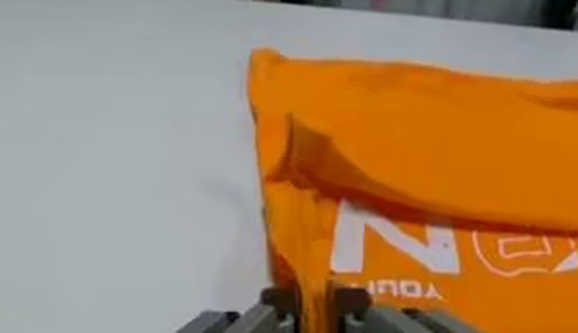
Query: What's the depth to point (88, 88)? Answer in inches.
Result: 15.4 in.
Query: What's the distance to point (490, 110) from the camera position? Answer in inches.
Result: 16.8 in.
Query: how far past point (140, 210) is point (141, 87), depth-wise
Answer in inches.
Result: 4.9 in.
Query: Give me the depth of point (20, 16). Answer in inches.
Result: 19.7 in.
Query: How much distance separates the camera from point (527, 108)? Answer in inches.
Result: 17.2 in.
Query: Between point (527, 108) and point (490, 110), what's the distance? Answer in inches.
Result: 1.3 in.
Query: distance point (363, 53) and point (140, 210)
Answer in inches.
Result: 11.8 in.
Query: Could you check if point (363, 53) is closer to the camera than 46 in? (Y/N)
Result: Y.
